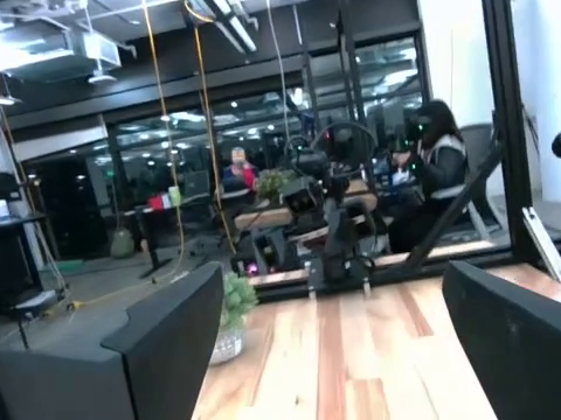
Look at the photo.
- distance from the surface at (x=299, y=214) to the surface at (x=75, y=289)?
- approximately 4540 mm
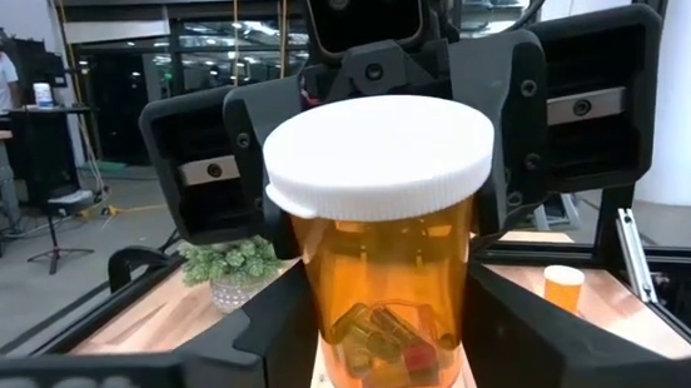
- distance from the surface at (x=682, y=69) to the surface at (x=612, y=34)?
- approximately 4053 mm
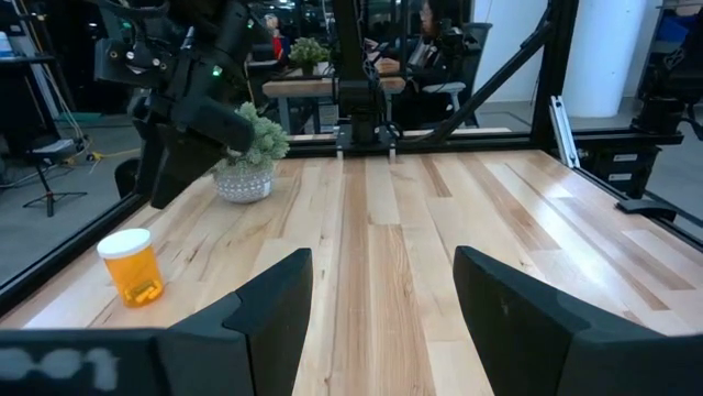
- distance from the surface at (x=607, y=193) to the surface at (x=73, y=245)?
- approximately 747 mm
